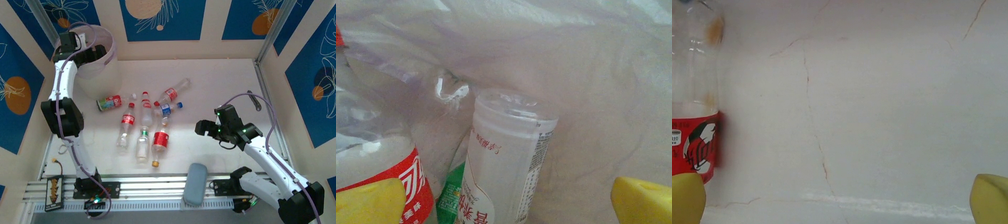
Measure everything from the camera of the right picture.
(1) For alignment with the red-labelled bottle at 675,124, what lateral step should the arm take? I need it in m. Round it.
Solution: Left 0.13 metres.
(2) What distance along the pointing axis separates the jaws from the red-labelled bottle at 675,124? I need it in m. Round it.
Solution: 0.12 metres.
